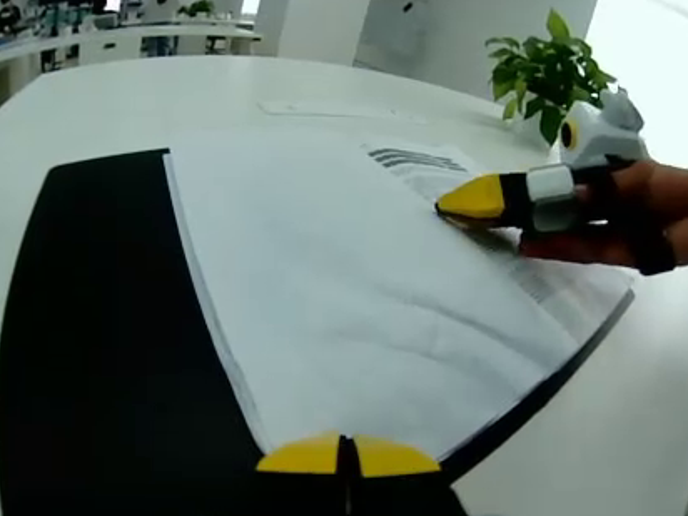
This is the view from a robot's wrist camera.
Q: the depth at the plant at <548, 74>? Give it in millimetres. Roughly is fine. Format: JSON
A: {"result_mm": 688}
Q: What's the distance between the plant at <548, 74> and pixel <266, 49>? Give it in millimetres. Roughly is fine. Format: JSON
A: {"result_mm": 2472}
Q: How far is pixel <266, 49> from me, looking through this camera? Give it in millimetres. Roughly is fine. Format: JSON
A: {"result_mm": 2485}
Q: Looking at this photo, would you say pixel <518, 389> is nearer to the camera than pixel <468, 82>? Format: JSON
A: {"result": true}
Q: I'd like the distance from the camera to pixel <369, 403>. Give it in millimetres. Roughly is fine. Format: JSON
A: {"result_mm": 134}
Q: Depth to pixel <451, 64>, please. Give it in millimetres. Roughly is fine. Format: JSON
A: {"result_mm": 2582}
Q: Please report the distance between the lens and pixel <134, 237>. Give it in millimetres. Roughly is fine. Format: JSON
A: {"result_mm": 183}
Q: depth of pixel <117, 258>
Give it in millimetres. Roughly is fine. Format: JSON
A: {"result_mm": 167}
